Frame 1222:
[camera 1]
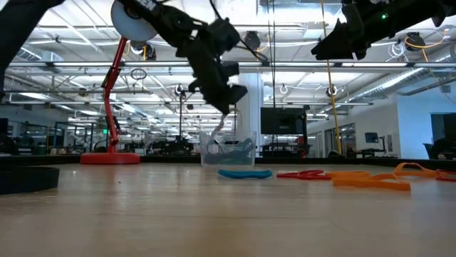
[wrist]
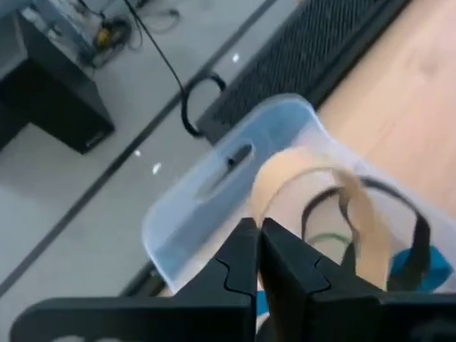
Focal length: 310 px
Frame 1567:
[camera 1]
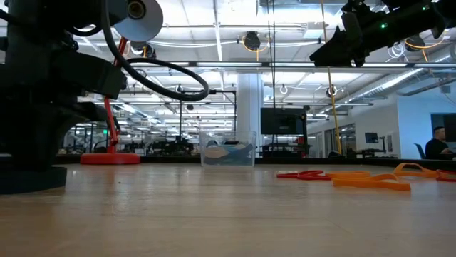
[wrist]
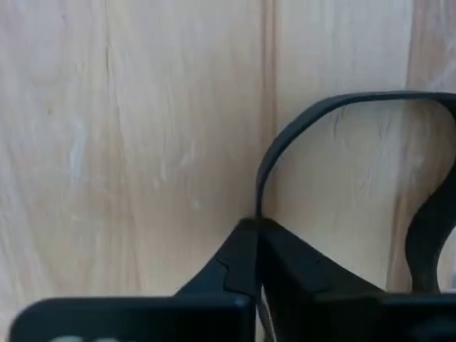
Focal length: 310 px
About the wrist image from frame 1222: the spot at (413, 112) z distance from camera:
250 millimetres
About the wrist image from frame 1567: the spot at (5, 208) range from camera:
101 millimetres
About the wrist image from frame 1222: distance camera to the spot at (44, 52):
1464 millimetres
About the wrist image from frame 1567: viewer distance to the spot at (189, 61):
94 millimetres
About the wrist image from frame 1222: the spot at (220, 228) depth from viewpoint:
257 millimetres
